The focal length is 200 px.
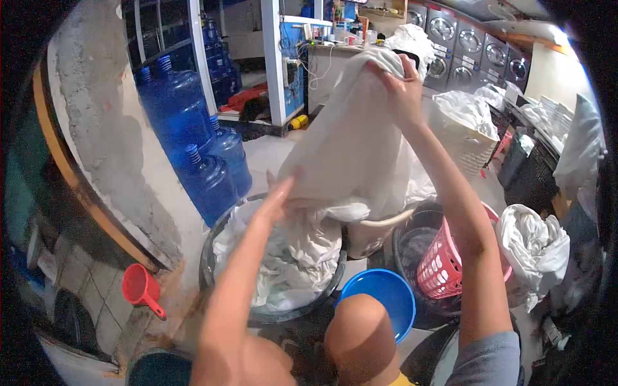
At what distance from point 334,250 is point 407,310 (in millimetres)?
341

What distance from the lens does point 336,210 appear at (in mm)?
492

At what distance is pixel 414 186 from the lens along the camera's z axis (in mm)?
513

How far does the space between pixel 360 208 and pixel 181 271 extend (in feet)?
2.32

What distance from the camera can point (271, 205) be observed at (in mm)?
380

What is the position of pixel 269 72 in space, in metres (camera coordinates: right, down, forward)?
(-0.274, -0.881, 1.131)

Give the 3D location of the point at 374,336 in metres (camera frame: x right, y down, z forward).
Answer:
(0.117, 0.243, 0.279)

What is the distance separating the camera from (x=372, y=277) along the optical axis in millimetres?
575

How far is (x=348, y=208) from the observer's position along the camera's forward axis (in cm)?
48.6

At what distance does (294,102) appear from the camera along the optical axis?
4.824ft

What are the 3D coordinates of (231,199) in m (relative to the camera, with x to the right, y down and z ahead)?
(-0.353, -0.006, 0.849)

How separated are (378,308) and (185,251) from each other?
2.285ft

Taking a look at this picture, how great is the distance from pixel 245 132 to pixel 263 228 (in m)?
1.41

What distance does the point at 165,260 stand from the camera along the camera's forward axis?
559 millimetres

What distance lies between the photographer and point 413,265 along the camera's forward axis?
2.683ft

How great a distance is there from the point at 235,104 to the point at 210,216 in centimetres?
142.5

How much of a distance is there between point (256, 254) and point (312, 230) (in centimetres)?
25.8

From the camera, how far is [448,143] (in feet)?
2.22
